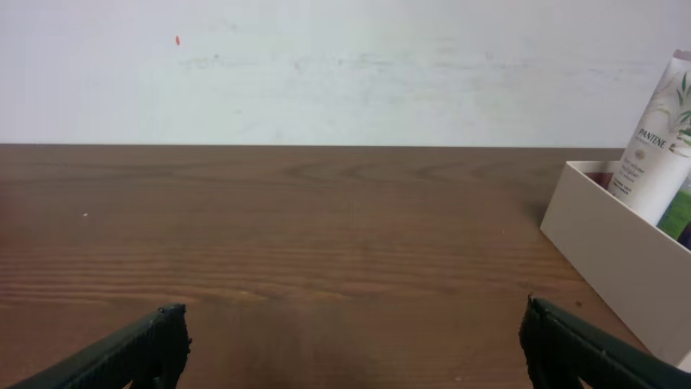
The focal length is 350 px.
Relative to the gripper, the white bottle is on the right.
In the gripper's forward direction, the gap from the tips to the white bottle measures 8 in.
